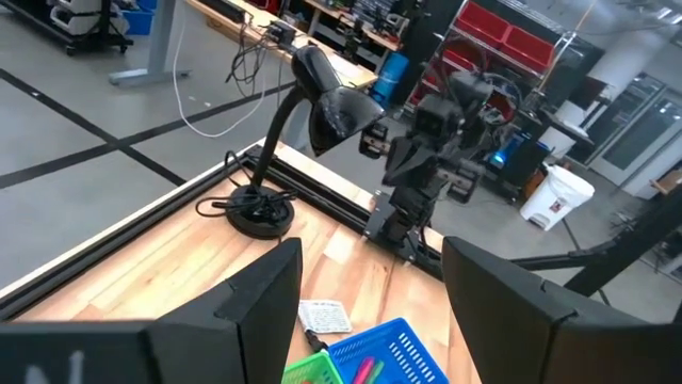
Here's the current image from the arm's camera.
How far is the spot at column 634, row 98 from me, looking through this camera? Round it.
Approx. 457 centimeters
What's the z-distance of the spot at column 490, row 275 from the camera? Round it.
Approx. 8 centimeters
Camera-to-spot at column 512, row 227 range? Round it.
Approx. 354 centimeters
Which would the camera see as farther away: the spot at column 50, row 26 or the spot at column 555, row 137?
The spot at column 555, row 137
